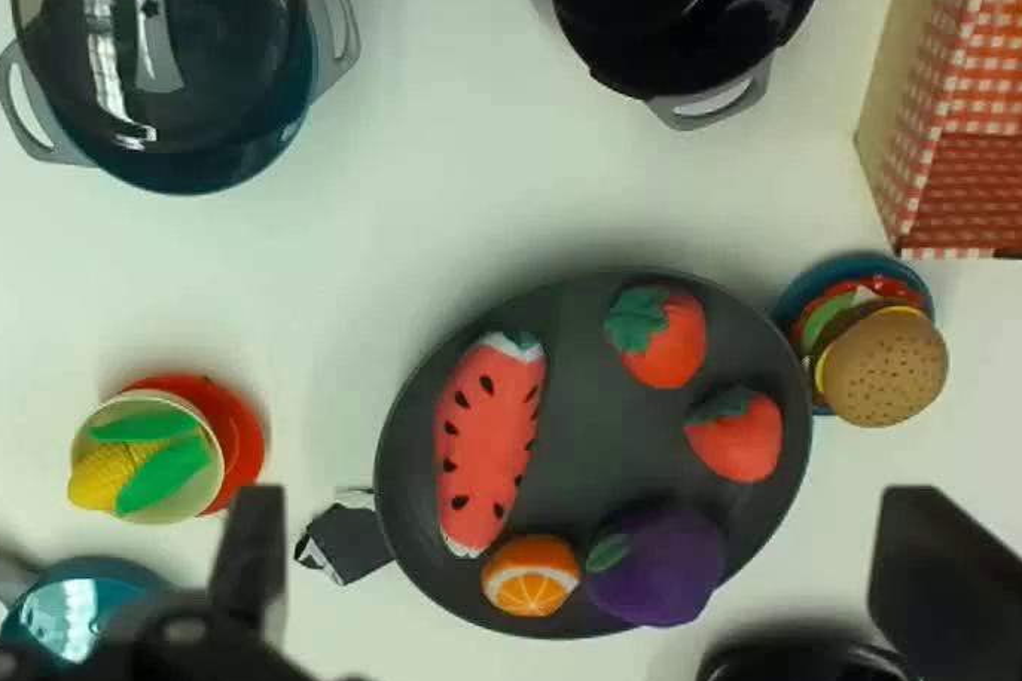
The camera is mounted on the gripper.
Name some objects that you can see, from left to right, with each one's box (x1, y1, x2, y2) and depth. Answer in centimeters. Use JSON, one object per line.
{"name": "yellow toy corn", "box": [68, 439, 173, 513], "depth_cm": 56.9}
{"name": "toy orange half", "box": [125, 373, 265, 516], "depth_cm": 60.7}
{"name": "black round plate", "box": [375, 271, 811, 639], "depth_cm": 63.2}
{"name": "toy watermelon slice", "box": [434, 332, 546, 559], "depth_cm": 56.7}
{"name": "toy orange half", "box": [481, 535, 580, 617], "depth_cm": 62.4}
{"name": "purple toy eggplant", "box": [585, 507, 726, 627], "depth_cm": 60.5}

